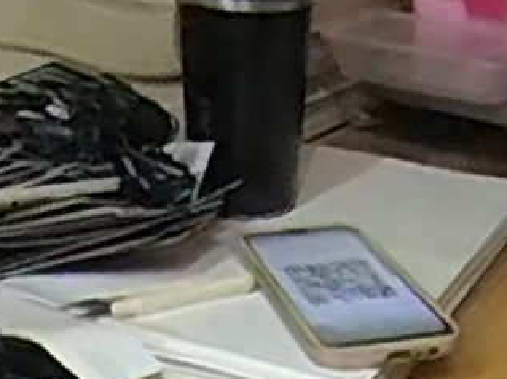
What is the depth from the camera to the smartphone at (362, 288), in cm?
61.5
